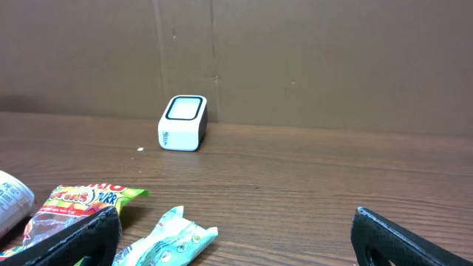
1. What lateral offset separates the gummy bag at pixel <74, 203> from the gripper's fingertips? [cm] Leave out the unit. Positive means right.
-20.9
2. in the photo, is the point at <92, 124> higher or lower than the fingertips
Higher.
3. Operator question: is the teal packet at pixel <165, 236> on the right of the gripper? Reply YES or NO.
NO.
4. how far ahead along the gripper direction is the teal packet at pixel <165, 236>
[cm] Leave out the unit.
11.4
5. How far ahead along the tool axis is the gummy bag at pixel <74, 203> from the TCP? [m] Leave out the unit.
0.169
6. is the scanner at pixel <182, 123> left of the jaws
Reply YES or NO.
YES.
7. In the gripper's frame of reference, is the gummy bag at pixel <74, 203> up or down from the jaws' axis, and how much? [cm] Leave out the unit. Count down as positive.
14.2
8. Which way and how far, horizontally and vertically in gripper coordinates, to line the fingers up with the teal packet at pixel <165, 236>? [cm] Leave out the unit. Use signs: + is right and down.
[-7.4, 13.8]
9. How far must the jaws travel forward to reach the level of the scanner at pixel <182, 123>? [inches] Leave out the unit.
15.6
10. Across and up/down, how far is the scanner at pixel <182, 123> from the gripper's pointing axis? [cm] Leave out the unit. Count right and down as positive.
[-11.2, 12.2]
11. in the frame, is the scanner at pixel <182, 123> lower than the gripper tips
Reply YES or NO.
NO.
